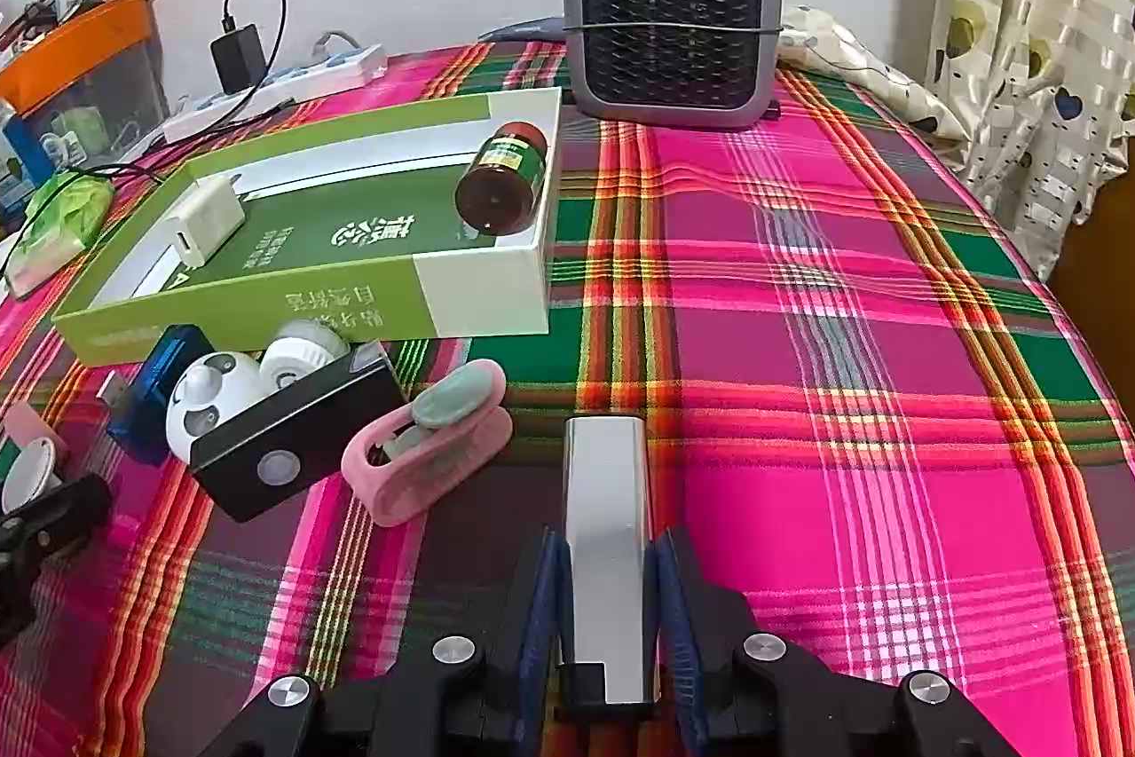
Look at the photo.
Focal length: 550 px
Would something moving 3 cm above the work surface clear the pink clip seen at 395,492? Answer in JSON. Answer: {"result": true}
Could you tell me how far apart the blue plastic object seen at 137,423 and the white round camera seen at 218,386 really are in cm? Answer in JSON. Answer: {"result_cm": 3.8}
